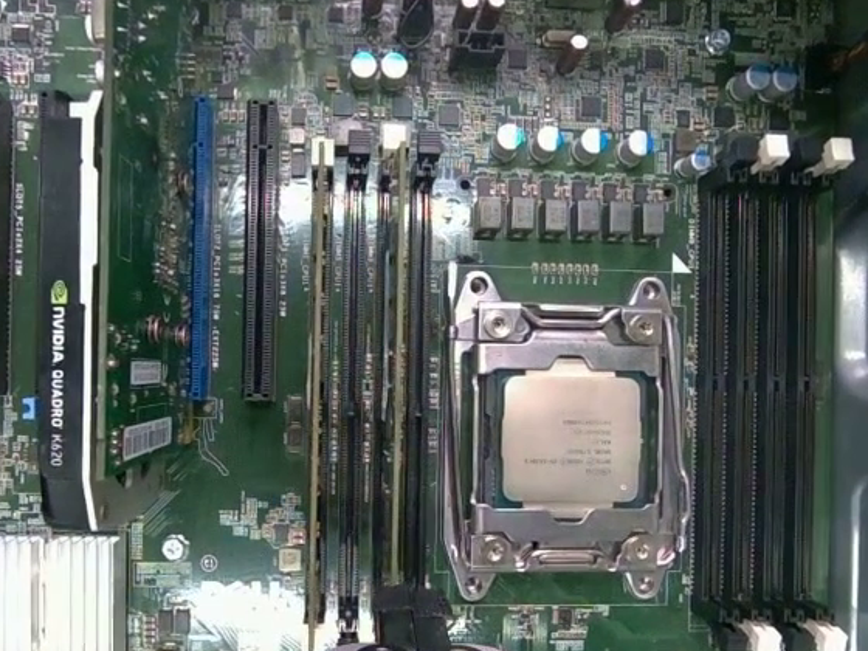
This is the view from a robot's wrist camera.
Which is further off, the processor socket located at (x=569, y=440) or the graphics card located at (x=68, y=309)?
The processor socket.
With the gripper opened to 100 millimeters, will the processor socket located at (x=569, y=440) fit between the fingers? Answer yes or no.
Yes.
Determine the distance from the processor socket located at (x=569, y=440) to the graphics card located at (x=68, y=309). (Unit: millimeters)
142 millimeters.
